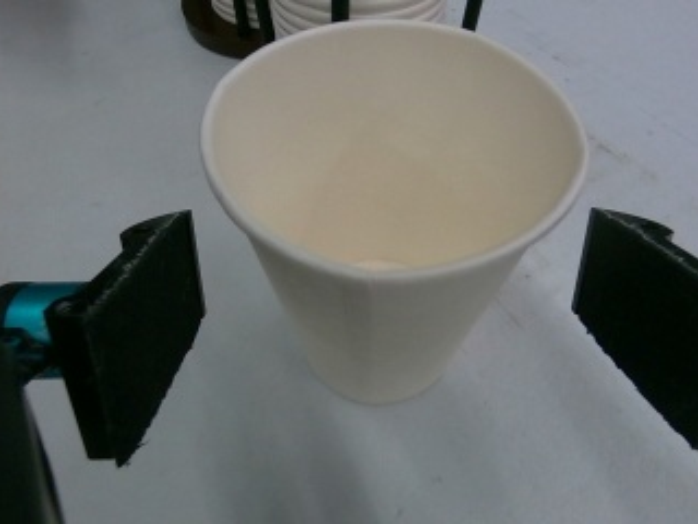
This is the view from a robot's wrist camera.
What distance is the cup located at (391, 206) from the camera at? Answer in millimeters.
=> 151
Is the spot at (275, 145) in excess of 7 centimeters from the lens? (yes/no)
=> yes
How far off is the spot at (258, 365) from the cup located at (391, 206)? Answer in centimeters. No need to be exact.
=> 7
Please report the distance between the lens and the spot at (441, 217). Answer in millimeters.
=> 143
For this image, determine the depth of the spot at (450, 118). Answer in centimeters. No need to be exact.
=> 12
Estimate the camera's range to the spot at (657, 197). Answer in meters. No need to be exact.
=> 0.20
